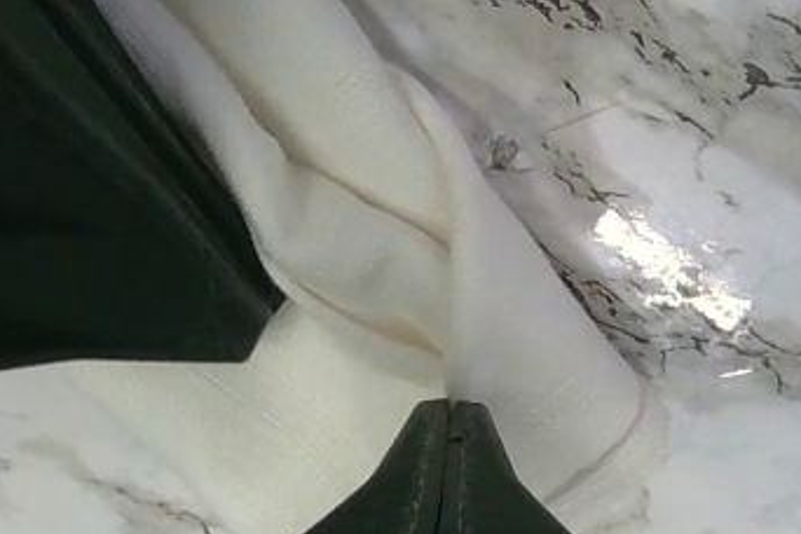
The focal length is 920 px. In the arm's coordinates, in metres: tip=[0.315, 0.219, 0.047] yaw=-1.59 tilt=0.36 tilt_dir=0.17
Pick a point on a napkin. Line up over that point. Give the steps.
Napkin: pixel (347, 204)
Spot straight below the gripper: (460, 384)
Offset right in the image: about -0.018 m
Offset up in the image: about 0.032 m
Image right, in the arm's axes = (cos(yaw), sin(yaw)) = (cos(-1.59), sin(-1.59)) = (-0.019, -1.000)
Image up, in the arm's axes = (-sin(yaw), cos(yaw)) = (1.000, -0.019)
Move = offset right * image right + offset up * image up = -0.018 * (-0.019, -1.000) + 0.032 * (1.000, -0.019) = (0.032, 0.017) m
Target = tip + move = (0.315, 0.219) + (0.032, 0.017) = (0.347, 0.236) m
Length of the move = sqrt(0.032^2 + 0.017^2) = 0.036 m
Lined up already (within 0.02 m)? 0.036 >= 0.02, so no
